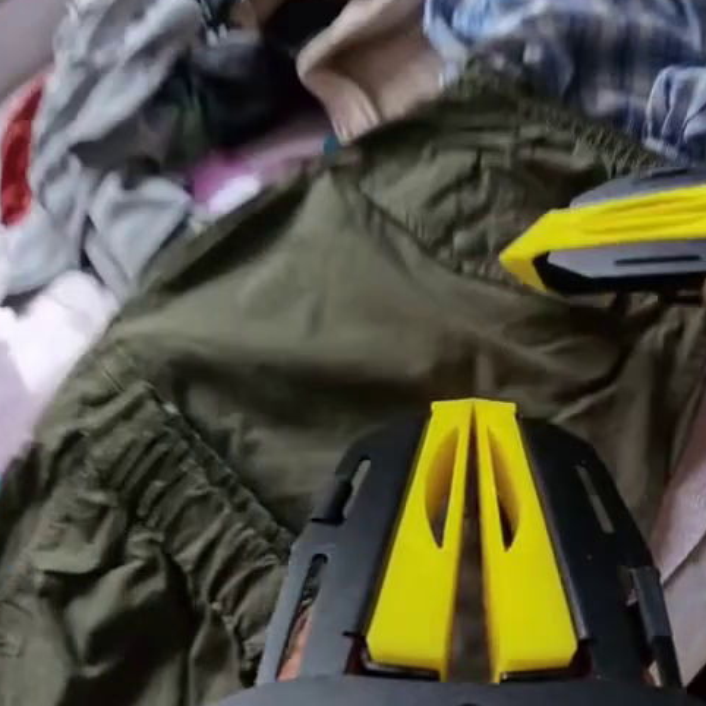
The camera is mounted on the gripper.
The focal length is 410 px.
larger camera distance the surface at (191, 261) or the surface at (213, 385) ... the surface at (191, 261)
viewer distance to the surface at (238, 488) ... 17 cm
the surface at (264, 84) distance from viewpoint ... 36 cm
